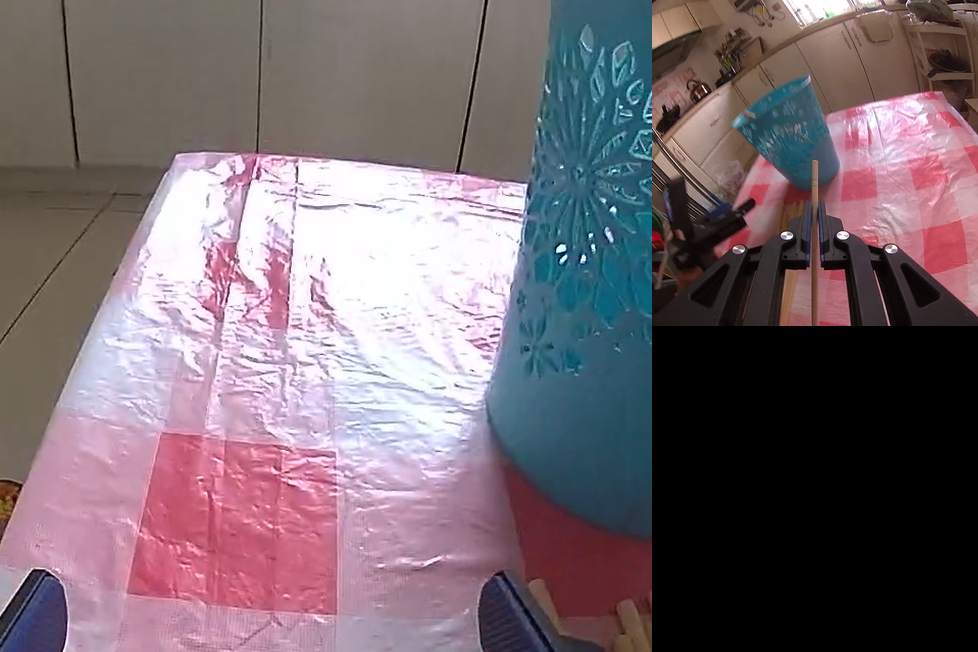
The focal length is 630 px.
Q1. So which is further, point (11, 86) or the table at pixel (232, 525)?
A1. point (11, 86)

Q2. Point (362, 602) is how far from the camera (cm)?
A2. 15.4

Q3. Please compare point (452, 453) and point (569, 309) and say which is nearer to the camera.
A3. point (569, 309)

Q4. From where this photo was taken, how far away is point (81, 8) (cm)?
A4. 99.8

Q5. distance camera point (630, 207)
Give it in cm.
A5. 13.1

